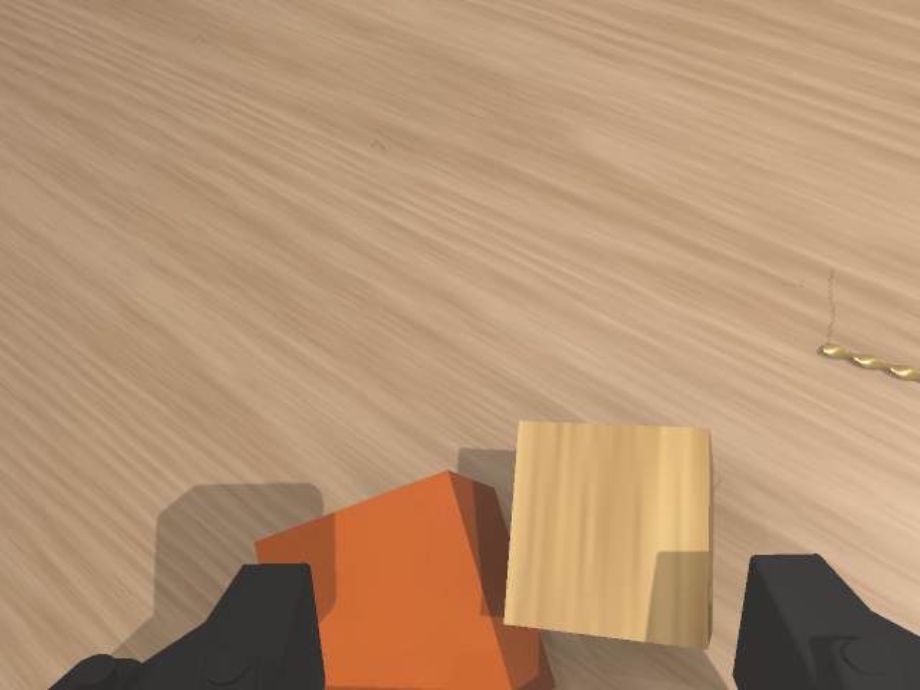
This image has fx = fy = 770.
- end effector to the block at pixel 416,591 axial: 4.6 centimeters.
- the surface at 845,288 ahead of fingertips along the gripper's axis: 9.9 centimeters.
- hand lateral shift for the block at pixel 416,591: Left by 2.0 centimeters.
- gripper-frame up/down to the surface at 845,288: Up by 1.7 centimeters.
